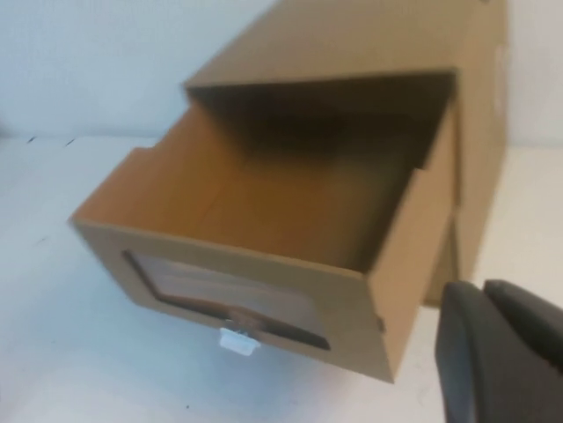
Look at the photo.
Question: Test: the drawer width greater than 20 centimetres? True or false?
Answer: true

